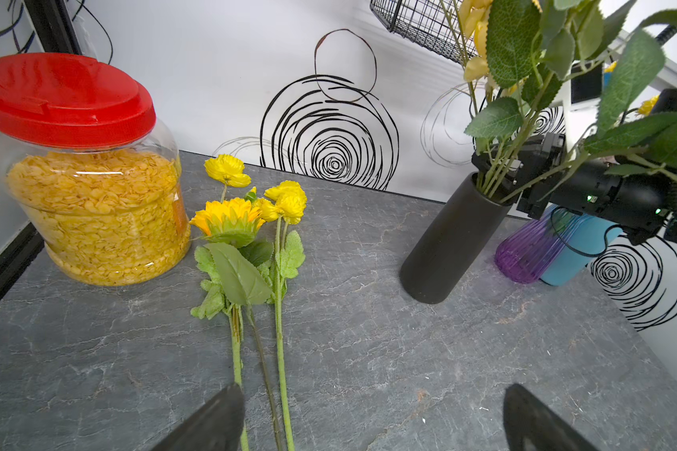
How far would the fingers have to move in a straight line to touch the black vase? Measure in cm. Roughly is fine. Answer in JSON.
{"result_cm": 30}
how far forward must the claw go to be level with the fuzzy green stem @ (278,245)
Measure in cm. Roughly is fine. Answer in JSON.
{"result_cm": 30}
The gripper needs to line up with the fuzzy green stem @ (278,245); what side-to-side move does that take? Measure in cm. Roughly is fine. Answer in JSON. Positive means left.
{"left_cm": 15}
